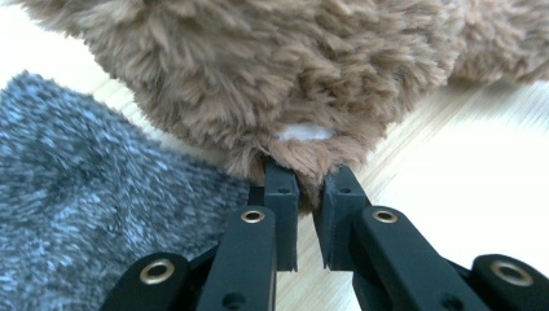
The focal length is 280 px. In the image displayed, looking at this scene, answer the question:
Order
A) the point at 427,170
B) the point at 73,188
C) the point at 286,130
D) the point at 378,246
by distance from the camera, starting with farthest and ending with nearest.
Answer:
the point at 427,170 > the point at 73,188 > the point at 286,130 > the point at 378,246

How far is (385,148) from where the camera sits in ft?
0.508

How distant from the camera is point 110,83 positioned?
179 mm

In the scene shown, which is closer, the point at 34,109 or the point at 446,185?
the point at 34,109

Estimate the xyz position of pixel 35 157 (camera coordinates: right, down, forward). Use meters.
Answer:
(-0.095, 0.001, 0.111)

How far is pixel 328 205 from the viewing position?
0.082 metres

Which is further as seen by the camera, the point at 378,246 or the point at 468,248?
the point at 468,248

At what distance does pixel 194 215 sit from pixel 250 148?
39 mm

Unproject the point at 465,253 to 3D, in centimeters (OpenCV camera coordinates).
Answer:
(9.1, 4.6, 13.2)

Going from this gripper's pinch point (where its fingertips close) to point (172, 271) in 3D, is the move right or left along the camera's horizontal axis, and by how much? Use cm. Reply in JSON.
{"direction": "left", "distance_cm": 3.1}

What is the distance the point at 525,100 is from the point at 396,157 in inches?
3.48

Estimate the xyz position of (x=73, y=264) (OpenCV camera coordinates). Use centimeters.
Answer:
(-7.5, 4.1, 10.4)

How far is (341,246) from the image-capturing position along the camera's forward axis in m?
0.081

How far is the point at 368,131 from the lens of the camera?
9.7 centimetres

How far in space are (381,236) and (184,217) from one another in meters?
0.083

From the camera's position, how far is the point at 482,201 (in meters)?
0.142

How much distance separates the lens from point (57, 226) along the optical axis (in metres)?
0.108

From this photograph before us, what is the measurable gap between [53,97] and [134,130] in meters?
0.030

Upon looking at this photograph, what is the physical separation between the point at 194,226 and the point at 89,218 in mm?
48

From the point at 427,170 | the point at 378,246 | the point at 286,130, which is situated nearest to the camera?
the point at 378,246

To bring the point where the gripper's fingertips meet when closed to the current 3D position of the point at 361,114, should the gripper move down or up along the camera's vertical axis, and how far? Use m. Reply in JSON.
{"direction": "up", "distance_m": 0.021}

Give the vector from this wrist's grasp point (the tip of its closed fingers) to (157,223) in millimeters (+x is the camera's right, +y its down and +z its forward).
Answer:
(-59, 21, 4)

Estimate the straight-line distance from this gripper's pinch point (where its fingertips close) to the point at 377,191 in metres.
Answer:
0.055

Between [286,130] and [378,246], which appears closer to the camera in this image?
[378,246]

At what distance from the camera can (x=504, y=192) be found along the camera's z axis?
0.143m

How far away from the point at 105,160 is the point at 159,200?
0.028 m

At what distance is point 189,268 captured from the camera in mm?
61
